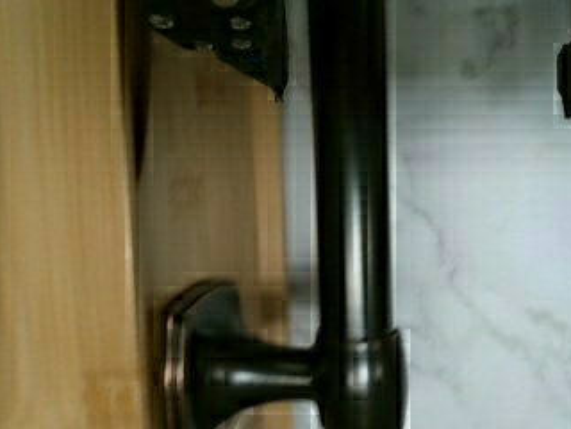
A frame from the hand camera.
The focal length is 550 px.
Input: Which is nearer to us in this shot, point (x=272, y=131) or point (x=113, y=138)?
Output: point (x=113, y=138)
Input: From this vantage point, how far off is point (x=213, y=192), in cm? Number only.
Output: 18.0
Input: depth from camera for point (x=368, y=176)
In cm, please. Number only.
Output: 14.7
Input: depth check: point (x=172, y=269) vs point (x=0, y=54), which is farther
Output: point (x=172, y=269)
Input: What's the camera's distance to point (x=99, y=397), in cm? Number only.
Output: 12.7
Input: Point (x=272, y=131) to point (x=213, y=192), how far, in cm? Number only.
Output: 5.8
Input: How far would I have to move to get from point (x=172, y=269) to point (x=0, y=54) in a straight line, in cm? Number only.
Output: 6.4
